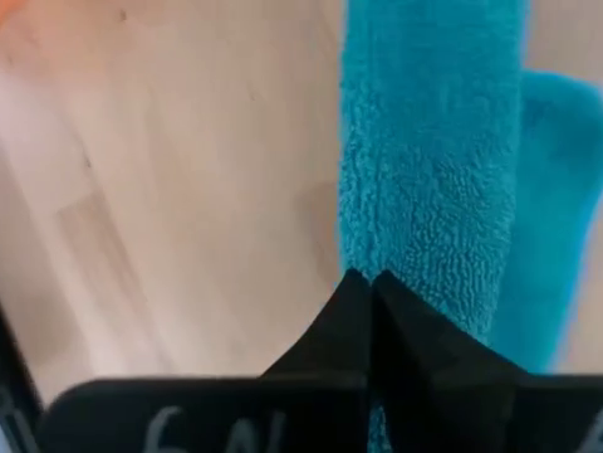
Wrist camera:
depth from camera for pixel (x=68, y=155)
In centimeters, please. The camera is separated from pixel (x=68, y=155) by 21.7 centimeters.
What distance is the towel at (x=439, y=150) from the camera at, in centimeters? The towel at (x=439, y=150) has a depth from the camera of 10.4 centimeters.
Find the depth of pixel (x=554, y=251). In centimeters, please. From where the picture was taken, pixel (x=554, y=251) is about 13.4 centimeters away.
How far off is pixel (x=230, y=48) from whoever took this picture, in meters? Pixel (x=230, y=48) has a depth from the camera of 0.189 meters.
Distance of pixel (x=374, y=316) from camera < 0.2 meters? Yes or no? Yes
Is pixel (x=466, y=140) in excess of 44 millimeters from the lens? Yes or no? Yes
